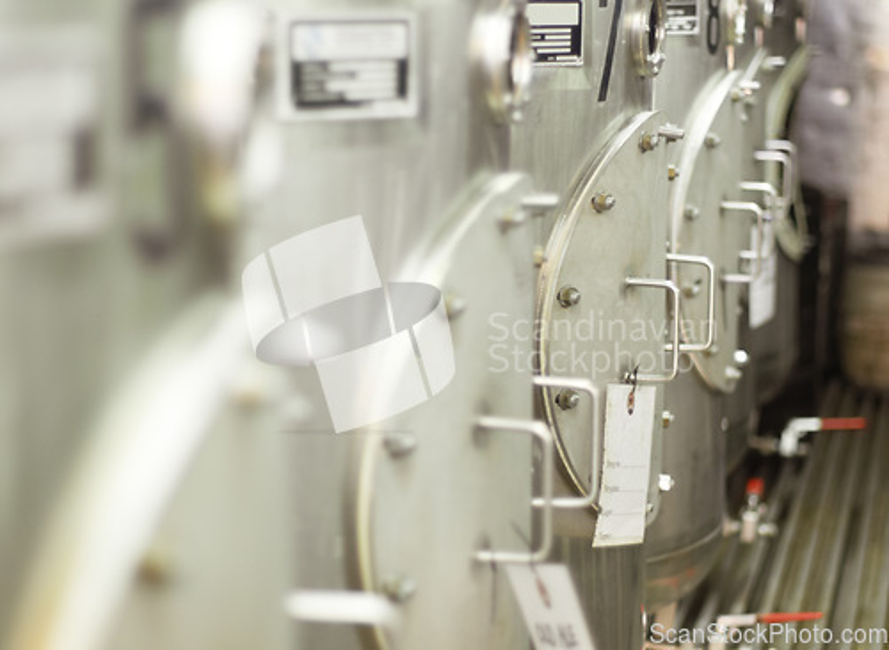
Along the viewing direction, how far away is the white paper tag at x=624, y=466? 189.0 cm
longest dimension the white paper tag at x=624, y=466 15.0 cm
